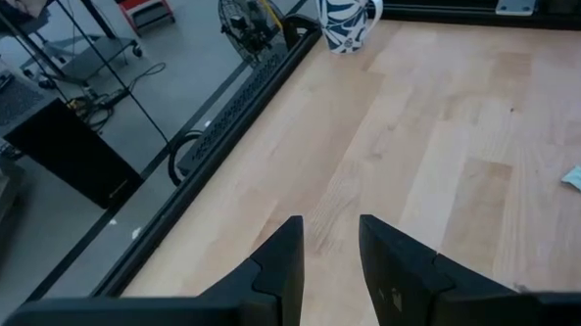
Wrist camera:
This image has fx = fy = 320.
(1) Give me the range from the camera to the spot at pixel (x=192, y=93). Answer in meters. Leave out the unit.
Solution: 2.16
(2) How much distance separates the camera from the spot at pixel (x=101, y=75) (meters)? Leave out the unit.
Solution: 2.62
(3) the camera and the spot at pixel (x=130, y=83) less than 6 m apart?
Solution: Yes
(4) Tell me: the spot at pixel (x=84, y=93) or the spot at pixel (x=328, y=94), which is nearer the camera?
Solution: spot at pixel (x=328, y=94)
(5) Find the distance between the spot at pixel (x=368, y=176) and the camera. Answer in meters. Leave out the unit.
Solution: 0.38
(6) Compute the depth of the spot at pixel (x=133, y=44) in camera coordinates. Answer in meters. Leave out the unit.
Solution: 2.71
